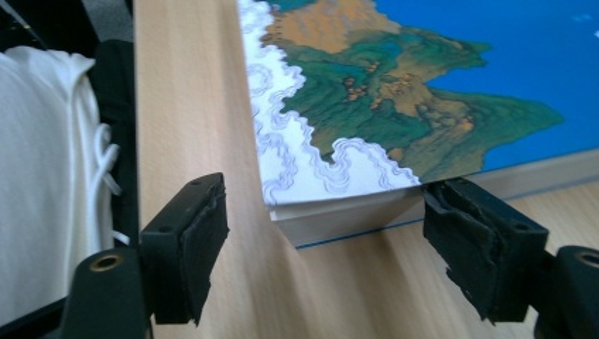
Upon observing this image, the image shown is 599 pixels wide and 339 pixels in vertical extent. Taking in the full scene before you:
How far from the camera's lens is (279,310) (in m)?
0.114

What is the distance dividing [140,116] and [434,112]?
0.144 meters

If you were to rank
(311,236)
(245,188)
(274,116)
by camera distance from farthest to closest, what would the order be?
(245,188), (311,236), (274,116)

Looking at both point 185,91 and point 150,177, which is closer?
point 150,177

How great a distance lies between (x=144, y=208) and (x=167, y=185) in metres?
0.014

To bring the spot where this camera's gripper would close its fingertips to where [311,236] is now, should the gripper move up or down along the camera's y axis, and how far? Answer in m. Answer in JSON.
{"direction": "down", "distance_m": 0.019}

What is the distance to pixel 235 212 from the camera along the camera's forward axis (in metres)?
0.134

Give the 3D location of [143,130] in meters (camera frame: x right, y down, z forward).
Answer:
(-0.081, -0.020, 0.159)

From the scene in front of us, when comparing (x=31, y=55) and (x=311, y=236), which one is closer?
(x=311, y=236)

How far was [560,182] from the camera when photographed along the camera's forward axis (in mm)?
119

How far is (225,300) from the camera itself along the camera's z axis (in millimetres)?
117

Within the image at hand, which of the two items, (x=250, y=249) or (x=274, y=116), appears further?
(x=250, y=249)

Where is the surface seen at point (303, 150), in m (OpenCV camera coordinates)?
(0.001, -0.006, 0.096)

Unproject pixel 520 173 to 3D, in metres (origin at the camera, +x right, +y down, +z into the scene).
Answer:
(0.075, 0.001, 0.103)

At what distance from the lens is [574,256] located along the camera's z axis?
59 millimetres

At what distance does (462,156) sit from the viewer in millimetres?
86

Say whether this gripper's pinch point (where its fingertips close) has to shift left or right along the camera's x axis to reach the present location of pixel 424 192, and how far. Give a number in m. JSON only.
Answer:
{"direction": "right", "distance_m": 0.026}

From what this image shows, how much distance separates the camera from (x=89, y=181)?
7.93 inches

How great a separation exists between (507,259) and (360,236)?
6.4 cm

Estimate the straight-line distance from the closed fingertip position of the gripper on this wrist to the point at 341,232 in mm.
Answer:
21

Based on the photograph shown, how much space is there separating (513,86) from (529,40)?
27mm

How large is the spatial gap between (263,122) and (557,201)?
0.406 feet

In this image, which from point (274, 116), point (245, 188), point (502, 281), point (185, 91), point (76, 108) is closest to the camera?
point (502, 281)

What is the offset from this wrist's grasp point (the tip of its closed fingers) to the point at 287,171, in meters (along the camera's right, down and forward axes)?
(-0.013, -0.006, -0.011)

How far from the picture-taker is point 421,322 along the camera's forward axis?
0.357 feet

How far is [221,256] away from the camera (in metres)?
0.125

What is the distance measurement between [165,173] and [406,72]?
11.3 cm
